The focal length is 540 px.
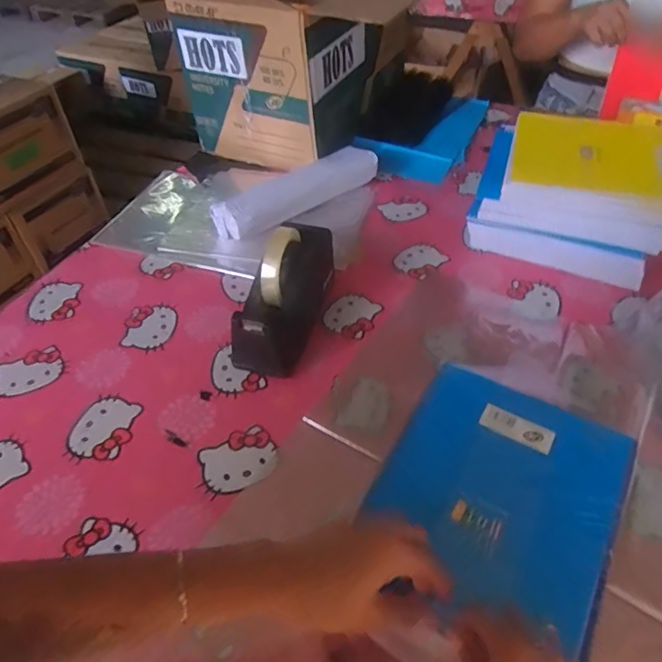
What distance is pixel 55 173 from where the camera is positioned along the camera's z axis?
1.978 metres

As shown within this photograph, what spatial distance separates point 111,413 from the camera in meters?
0.675

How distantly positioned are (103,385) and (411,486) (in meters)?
0.415

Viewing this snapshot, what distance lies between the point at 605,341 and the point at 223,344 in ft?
1.660

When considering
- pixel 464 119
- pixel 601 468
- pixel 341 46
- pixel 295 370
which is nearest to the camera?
pixel 601 468

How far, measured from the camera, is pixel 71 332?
0.780 meters

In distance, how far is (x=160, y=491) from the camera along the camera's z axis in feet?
1.969

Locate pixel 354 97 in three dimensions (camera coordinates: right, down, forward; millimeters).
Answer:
(47, -470, 1045)

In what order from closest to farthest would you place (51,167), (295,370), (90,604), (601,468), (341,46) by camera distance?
(90,604) → (601,468) → (295,370) → (341,46) → (51,167)

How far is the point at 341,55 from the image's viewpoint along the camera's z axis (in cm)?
95.6

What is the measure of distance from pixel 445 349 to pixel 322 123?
0.521m

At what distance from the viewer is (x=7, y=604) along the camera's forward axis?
34.5 centimetres

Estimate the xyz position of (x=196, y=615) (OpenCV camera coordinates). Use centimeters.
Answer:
(-8.9, 18.8, 38.7)

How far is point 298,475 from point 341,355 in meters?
0.172

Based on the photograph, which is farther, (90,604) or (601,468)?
(601,468)

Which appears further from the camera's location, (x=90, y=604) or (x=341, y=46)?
(x=341, y=46)

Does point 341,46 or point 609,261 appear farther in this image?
point 341,46

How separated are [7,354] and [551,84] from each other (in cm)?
122.1

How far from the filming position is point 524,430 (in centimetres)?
55.2

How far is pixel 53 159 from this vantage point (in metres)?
1.945

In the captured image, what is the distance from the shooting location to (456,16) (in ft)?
6.719

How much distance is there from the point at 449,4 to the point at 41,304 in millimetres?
1938

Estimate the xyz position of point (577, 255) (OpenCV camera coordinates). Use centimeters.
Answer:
(36.4, -11.1, 77.4)
